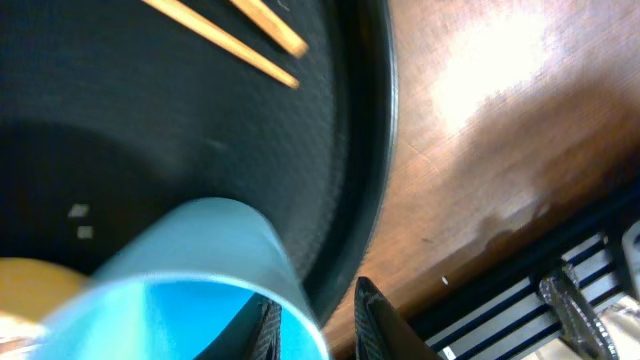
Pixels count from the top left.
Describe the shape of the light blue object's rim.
The rim is curved and rounded.

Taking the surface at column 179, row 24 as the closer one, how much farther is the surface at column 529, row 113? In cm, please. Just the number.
4.1

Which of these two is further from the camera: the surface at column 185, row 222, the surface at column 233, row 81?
surface at column 233, row 81

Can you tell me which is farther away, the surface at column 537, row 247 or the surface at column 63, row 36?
surface at column 537, row 247

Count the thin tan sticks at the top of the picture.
There are two thin tan sticks.

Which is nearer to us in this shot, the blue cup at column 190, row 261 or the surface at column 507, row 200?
blue cup at column 190, row 261

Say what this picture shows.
A close-up shows a light blue cup near dark gripper tips, over a black tray with two thin tan sticks and a blurry yellow object, on a shiny brown wooden surface.

